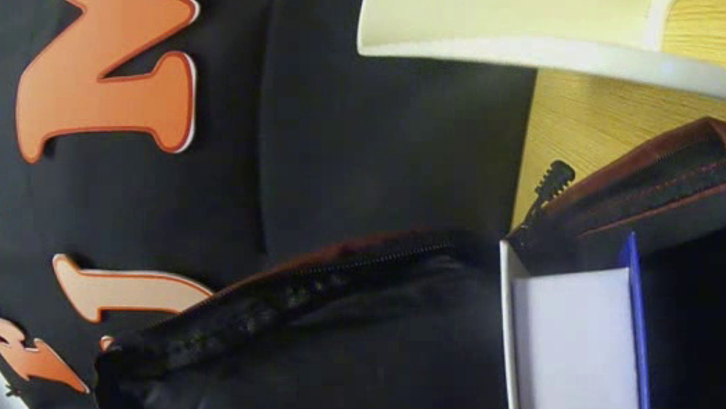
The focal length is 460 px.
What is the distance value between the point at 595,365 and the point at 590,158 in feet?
0.976

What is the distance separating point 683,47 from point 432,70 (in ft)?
0.989

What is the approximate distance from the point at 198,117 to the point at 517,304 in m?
0.433

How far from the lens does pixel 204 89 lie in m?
0.443

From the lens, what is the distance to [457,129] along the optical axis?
512 millimetres

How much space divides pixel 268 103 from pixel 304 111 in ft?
0.137

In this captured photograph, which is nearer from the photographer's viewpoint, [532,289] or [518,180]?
[532,289]

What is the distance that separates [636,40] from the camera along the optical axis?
0.232m

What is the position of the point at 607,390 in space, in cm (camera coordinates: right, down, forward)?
(5.7, 5.4, 8.9)

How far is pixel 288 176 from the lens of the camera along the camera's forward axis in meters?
0.494

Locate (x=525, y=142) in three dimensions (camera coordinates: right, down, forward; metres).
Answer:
(0.199, -0.090, 0.522)

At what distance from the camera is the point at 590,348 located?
95mm

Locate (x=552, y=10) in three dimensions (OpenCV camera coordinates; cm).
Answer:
(10.3, -14.0, 23.4)

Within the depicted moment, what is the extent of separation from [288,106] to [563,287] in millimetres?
407

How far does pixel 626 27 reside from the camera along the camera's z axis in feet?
0.755

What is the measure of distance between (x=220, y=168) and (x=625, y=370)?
18.11 inches

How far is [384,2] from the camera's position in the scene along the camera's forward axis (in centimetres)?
24.4

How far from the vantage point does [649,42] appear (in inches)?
8.84

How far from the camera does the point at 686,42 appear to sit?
0.191 m
